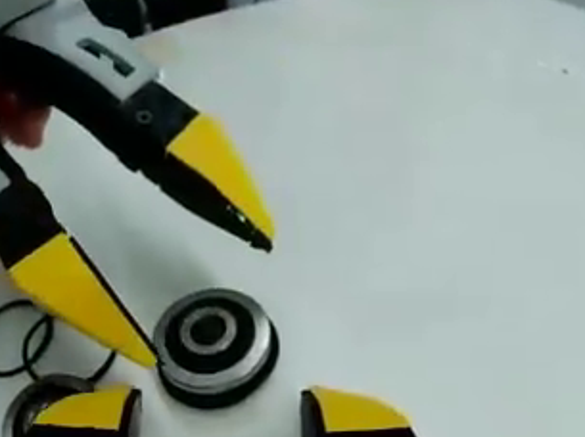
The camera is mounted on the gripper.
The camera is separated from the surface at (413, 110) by 0.288 m.
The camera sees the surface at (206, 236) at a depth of 0.197 m.
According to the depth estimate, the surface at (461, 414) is 0.124 m from the camera.
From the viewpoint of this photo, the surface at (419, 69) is 0.350 m away.
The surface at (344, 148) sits 0.251 m from the camera.
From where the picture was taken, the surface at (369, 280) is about 0.173 m away.
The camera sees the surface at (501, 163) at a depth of 0.233 m.
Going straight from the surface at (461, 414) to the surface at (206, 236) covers 0.141 m.
